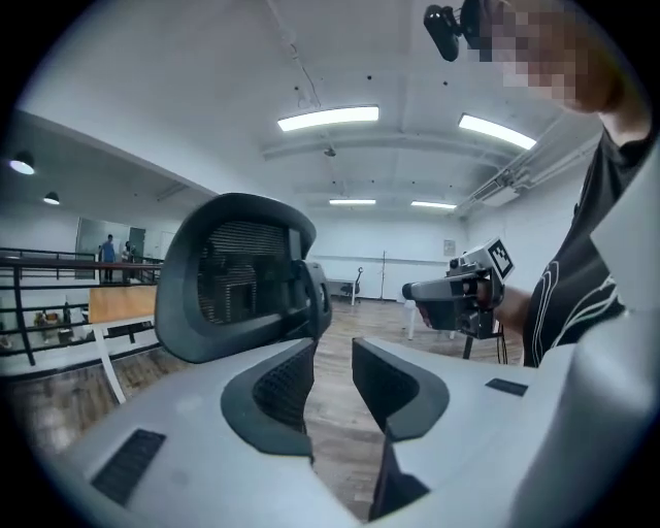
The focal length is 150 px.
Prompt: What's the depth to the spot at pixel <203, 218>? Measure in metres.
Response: 0.133 m

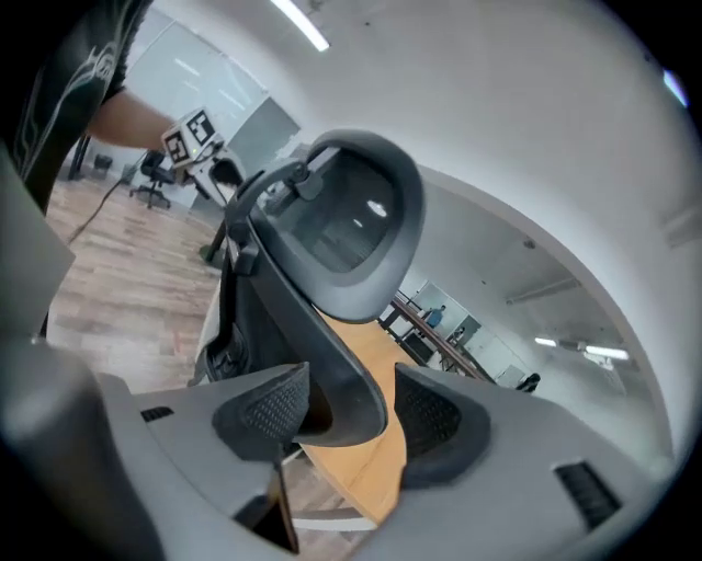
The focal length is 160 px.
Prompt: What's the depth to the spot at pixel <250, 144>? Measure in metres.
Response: 2.160 m

